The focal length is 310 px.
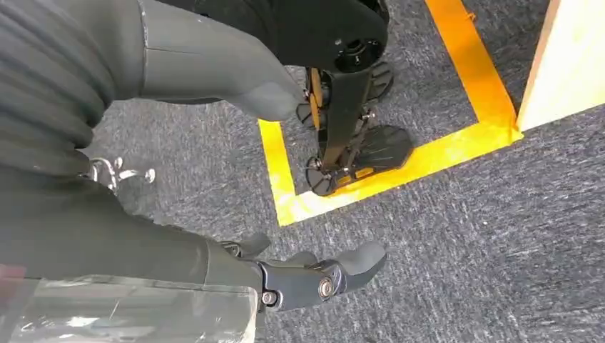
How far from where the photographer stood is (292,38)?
26.7cm

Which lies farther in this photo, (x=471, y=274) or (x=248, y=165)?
(x=248, y=165)

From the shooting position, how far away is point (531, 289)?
19.78 inches

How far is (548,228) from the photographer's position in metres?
0.509

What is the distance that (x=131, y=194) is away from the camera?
3.443ft

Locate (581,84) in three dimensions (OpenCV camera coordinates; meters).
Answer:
(0.394, -0.126, 0.434)

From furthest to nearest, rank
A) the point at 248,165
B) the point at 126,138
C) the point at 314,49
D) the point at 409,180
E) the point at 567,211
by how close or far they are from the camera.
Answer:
the point at 126,138
the point at 248,165
the point at 409,180
the point at 567,211
the point at 314,49

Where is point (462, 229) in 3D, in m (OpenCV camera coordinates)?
(0.295, 0.104, 0.569)

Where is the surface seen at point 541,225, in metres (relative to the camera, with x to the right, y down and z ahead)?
(0.400, 0.087, 0.514)

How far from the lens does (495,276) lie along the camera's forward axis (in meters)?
0.530

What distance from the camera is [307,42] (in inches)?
10.84

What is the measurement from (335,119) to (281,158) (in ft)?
1.265

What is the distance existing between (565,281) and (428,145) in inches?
12.39

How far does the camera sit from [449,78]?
0.638m

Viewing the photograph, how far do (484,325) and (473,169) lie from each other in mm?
274

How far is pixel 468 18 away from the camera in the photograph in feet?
2.124

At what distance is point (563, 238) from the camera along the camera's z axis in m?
0.497

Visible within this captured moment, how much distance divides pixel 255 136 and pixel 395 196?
418 millimetres

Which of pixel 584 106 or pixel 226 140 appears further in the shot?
pixel 226 140

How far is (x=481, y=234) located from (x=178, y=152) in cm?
85.9

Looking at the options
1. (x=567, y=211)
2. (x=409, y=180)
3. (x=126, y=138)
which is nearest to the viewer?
(x=567, y=211)

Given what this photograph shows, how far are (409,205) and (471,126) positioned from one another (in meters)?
0.195
